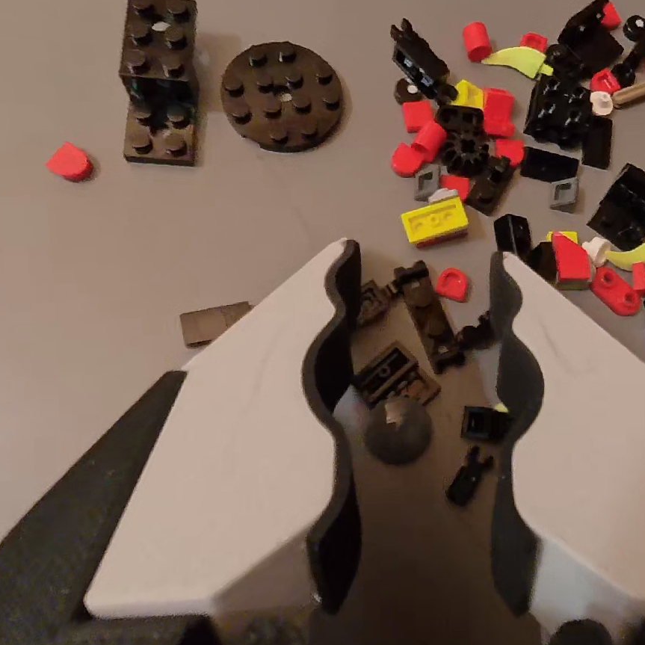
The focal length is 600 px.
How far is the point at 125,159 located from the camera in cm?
16.4

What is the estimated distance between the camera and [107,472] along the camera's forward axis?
0.085 meters

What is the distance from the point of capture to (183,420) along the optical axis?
92 mm

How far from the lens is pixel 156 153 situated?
16.2 cm

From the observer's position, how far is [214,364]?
0.101m

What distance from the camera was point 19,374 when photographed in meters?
0.151
